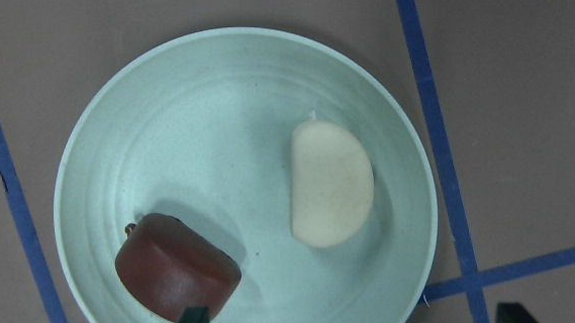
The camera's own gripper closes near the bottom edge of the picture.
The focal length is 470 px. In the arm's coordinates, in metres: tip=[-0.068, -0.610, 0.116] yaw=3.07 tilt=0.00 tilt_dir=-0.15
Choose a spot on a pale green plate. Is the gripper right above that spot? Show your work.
Pale green plate: at (183, 136)
Spot straight below the gripper: (338, 246)
Error right in the picture: about -0.084 m
Error up in the picture: about 0.053 m
Picture right, in the arm's axes = (cos(yaw), sin(yaw)) = (cos(3.07), sin(3.07)) = (-0.997, 0.072)
Picture up, in the arm's axes = (-sin(yaw), cos(yaw)) = (-0.072, -0.997)
Move = error right * picture right + error up * picture up = -0.084 * (-0.997, 0.072) + 0.053 * (-0.072, -0.997) = (0.080, -0.059) m
New position = tip + move = (-0.068, -0.610) + (0.080, -0.059) = (0.012, -0.669) m
Distance to move = sqrt(0.080^2 + (-0.059)^2) = 0.099 m
Lined up (within 0.02 m)? 0.099 >= 0.02, so no
